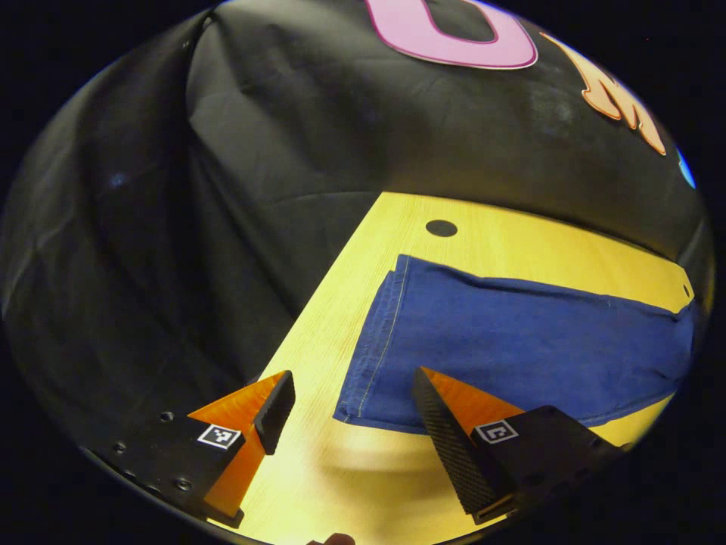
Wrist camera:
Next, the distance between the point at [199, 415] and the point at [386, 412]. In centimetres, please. 14.6 centimetres.
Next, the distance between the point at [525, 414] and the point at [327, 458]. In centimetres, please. 16.2 centimetres.
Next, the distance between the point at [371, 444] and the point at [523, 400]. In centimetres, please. 14.3 centimetres.
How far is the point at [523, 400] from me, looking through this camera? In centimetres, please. 15.5 centimetres.
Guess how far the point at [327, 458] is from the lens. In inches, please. 5.5 inches.
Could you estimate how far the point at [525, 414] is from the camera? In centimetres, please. 6.4 centimetres.
